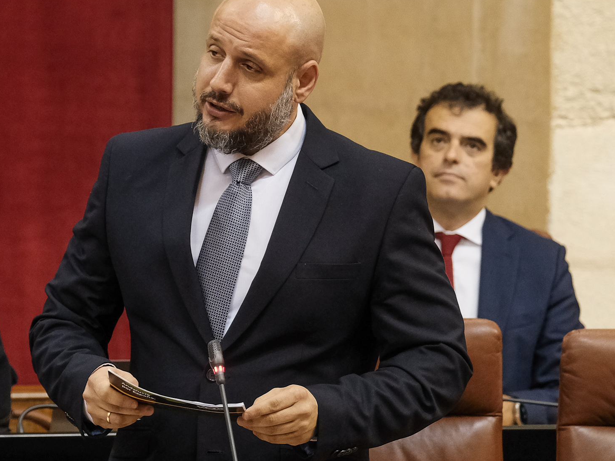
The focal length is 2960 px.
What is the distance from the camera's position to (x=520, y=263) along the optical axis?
7428 millimetres

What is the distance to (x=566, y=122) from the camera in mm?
9045

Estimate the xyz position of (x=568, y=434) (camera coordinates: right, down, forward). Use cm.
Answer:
(51, 40, 576)

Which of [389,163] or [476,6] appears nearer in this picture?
[389,163]

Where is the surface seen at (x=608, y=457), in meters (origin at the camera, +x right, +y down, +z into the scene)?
(0.58, 0.44, 5.72)

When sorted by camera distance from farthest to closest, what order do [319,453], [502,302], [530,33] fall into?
[530,33] → [502,302] → [319,453]

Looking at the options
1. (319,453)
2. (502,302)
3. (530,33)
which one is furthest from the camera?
(530,33)

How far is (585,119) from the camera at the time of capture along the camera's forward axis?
907cm

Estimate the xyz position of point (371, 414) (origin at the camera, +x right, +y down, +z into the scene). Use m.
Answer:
(0.08, 0.24, 3.87)

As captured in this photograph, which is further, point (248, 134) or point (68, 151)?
point (68, 151)

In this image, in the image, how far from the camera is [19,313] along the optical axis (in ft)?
35.0

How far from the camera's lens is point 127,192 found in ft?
13.7

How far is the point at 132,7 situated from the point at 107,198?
6554 mm

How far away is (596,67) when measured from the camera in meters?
9.06

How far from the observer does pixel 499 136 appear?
793 cm

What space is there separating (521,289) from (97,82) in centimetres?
360

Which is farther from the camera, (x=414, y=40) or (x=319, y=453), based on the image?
(x=414, y=40)

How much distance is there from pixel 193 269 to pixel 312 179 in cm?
23

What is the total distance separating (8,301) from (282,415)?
23.3ft

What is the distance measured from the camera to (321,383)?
406 cm

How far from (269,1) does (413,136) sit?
4112 mm

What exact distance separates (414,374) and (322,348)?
0.15m

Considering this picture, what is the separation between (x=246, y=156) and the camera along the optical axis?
4180mm
